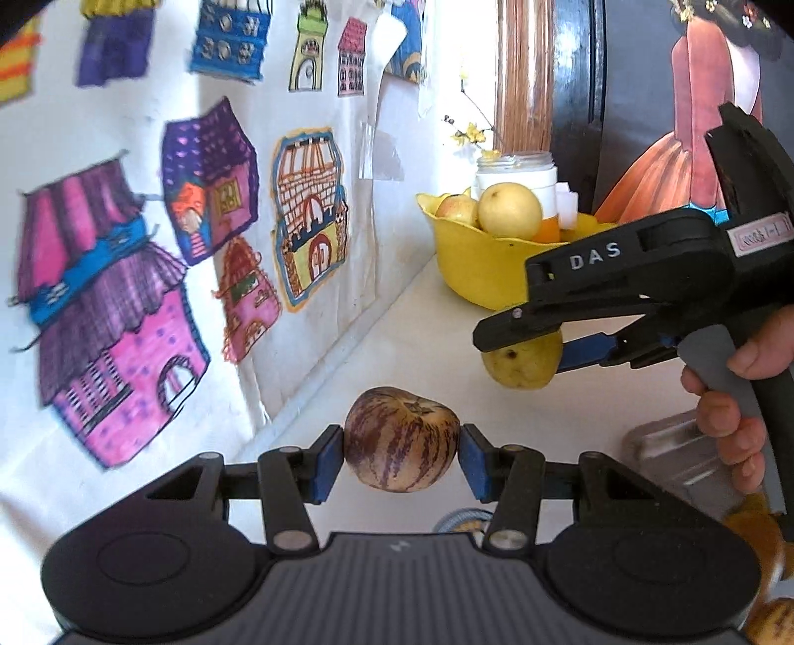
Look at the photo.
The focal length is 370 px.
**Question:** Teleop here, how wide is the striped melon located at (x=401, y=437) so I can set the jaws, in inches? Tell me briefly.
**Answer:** Approximately 1.7 inches.

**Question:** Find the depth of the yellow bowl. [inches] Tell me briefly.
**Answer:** That's 12.8 inches.

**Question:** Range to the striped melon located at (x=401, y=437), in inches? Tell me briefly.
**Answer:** Somewhere near 4.9 inches.

